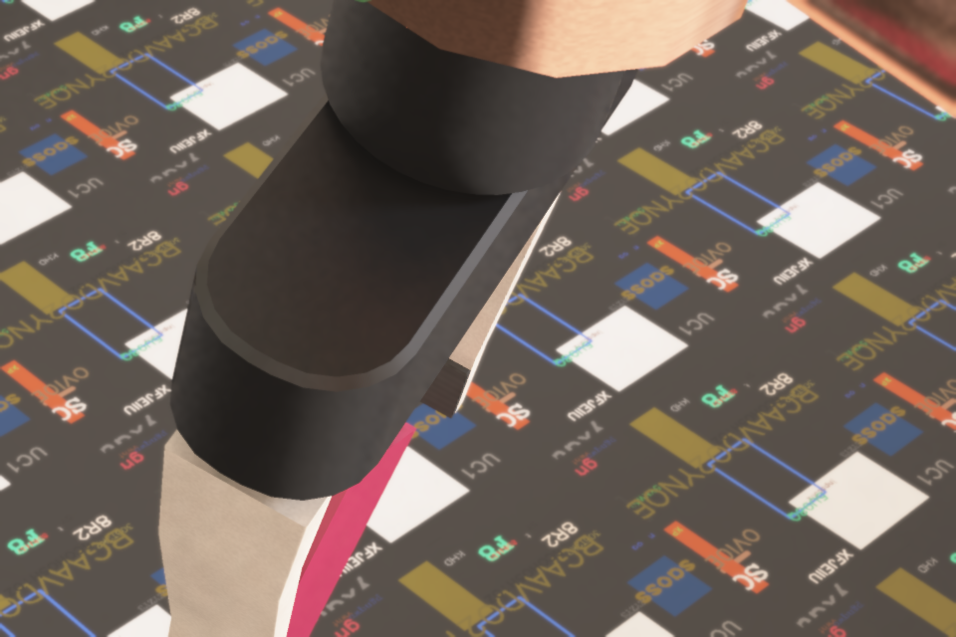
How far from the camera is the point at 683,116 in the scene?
2590mm

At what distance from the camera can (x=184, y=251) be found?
2418mm

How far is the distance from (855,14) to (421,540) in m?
1.871

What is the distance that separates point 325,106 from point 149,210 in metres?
2.019

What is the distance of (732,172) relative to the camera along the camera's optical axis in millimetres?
2518

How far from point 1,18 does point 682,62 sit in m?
0.708

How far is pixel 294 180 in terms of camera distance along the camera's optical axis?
456 millimetres

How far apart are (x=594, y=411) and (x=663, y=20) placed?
6.065 feet

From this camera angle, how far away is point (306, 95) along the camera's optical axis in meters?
2.614

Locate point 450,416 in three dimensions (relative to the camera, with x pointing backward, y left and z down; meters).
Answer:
(-0.621, 0.007, 0.023)

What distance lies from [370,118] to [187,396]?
0.058 metres

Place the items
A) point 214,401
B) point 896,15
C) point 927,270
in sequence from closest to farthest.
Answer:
point 896,15
point 214,401
point 927,270

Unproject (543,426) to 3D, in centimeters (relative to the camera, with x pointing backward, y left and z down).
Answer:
(-223.5, -5.6, 9.2)

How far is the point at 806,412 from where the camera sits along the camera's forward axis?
7.385ft

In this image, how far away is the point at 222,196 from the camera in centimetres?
248.3

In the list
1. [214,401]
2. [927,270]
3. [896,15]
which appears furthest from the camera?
[927,270]

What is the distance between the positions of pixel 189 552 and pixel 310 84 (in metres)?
2.153

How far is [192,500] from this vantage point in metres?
0.480

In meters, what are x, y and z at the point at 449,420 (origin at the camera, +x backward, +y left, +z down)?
(-2.240, 0.024, 0.087)

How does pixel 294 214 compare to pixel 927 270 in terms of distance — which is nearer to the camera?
pixel 294 214

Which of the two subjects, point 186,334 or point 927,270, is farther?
point 927,270

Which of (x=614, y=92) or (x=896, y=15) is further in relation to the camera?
(x=614, y=92)

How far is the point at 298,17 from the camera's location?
2.723 m
